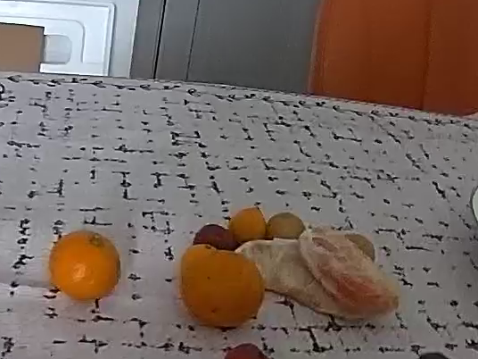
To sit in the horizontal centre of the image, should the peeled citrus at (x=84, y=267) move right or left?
right

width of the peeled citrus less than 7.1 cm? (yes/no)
yes

